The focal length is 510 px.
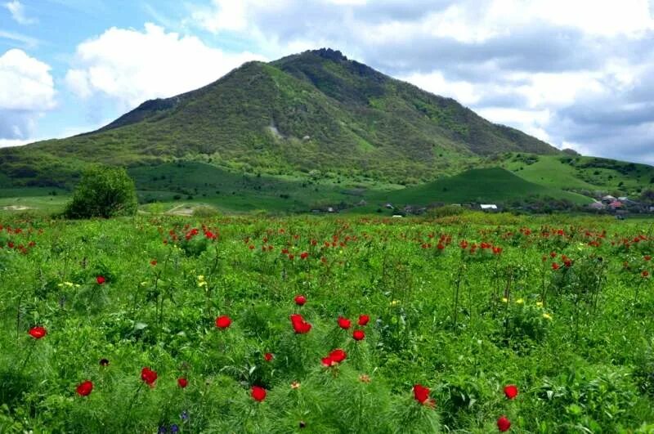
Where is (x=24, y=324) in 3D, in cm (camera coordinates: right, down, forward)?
(-469, 167, 787)

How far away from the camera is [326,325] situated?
21.3ft

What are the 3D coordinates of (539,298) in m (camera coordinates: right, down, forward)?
(4.48, 1.72, 10.72)

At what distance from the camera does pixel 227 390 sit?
525 cm

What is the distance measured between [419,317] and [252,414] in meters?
5.24

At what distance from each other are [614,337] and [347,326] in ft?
17.2

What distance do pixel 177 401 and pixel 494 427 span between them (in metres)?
3.06

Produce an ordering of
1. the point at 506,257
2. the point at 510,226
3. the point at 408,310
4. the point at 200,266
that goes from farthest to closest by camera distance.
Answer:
the point at 510,226, the point at 506,257, the point at 200,266, the point at 408,310

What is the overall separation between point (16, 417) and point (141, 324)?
2.71 meters

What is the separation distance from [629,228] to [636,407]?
23860 mm

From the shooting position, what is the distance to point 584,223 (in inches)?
1163

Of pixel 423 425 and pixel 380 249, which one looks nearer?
pixel 423 425

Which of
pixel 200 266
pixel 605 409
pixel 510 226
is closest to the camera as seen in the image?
pixel 605 409

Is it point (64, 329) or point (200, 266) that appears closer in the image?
point (64, 329)

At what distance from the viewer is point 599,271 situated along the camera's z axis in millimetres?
10172

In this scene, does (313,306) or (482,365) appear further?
(313,306)

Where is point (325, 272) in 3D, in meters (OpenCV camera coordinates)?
(-0.03, 1.38, 12.61)

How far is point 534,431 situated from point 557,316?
4.44 meters

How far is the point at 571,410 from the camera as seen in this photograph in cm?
543

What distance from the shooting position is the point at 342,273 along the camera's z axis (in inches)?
516

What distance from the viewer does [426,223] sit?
31219 millimetres

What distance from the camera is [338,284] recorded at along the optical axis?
11.6 m

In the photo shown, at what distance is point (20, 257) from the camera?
13438 mm
